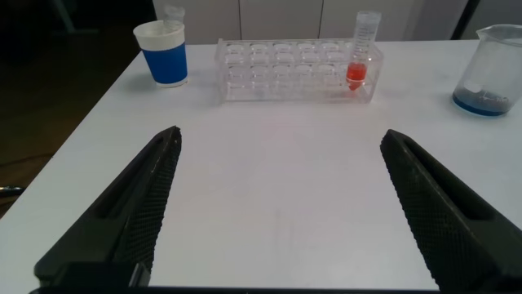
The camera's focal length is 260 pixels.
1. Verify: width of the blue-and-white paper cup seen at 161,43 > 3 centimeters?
yes
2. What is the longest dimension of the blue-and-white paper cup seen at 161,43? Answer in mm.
around 110 millimeters
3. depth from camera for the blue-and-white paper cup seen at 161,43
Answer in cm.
Close to 39.8 centimeters.
